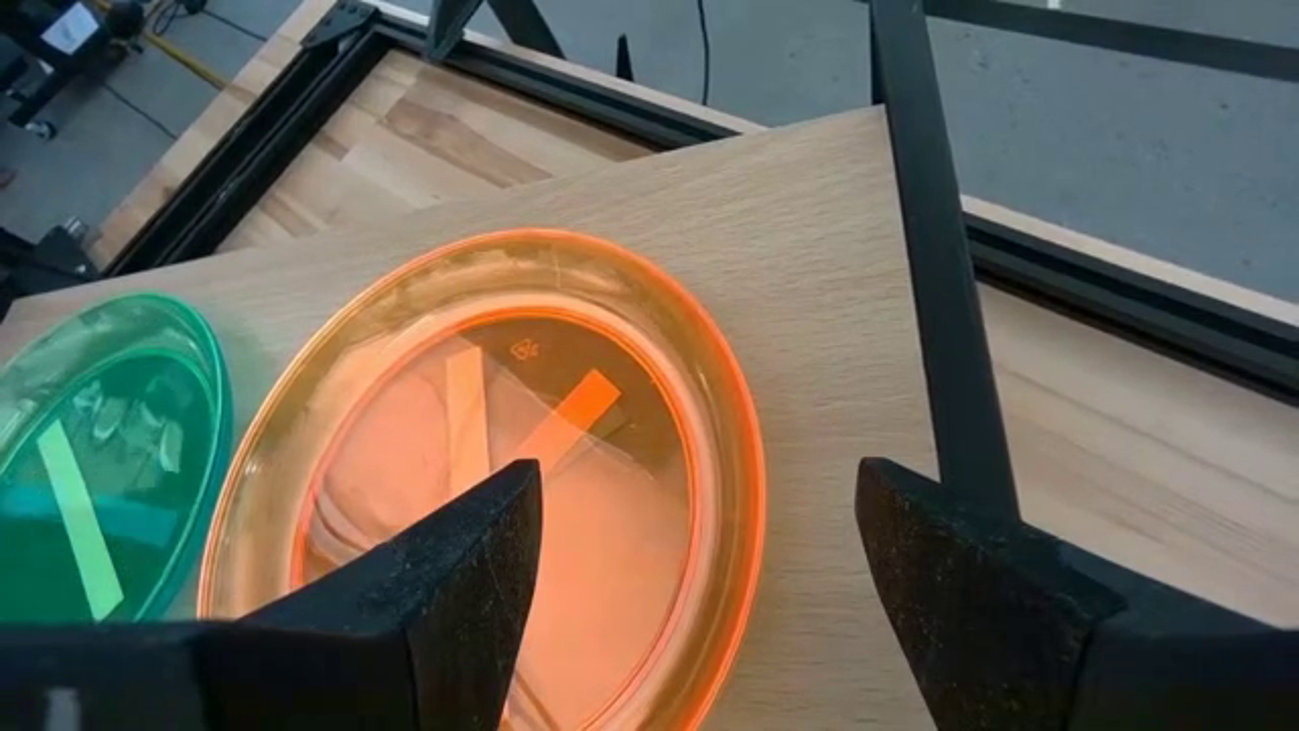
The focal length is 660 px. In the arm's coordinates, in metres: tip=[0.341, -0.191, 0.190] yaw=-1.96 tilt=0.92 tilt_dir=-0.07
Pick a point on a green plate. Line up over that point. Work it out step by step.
Green plate: at (114, 388)
Going straight down, the gripper lands at: (770, 543)
Error right in the image ≈ -0.247 m
Error up in the image ≈ 0.077 m
Image right, in the arm's axes = (cos(yaw), sin(yaw)) = (cos(-1.96), sin(-1.96)) = (-0.379, -0.925)
Image up, in the arm's axes = (-sin(yaw), cos(yaw)) = (0.925, -0.379)
Move = error right * image right + error up * image up = -0.247 * (-0.379, -0.925) + 0.077 * (0.925, -0.379) = (0.165, 0.199) m
Goal = tip + move = (0.341, -0.191) + (0.165, 0.199) = (0.506, 0.008) m
Distance to move = sqrt(0.165^2 + 0.199^2) = 0.259 m
Lined up before the move (within 0.02 m)? 0.259 >= 0.02, so no
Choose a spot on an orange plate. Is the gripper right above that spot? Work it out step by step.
Orange plate: at (524, 348)
Going straight down, the gripper lands at: (770, 543)
Error right in the image ≈ -0.067 m
Error up in the image ≈ 0.062 m
Image right, in the arm's axes = (cos(yaw), sin(yaw)) = (cos(-1.96), sin(-1.96)) = (-0.379, -0.925)
Image up, in the arm's axes = (-sin(yaw), cos(yaw)) = (0.925, -0.379)
Move = error right * image right + error up * image up = -0.067 * (-0.379, -0.925) + 0.062 * (0.925, -0.379) = (0.083, 0.038) m
Goal = tip + move = (0.341, -0.191) + (0.083, 0.038) = (0.424, -0.153) m
Distance to move = sqrt(0.083^2 + 0.038^2) = 0.091 m
Lined up (within 0.02 m)? 0.091 >= 0.02, so no
